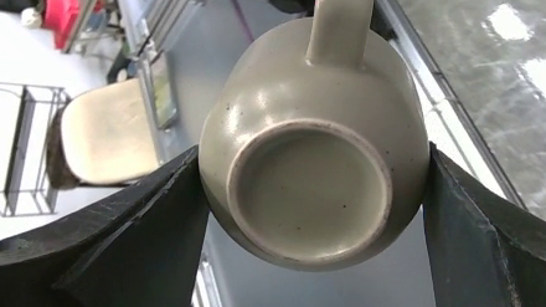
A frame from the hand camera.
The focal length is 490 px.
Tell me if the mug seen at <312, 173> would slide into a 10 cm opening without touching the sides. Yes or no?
Yes.
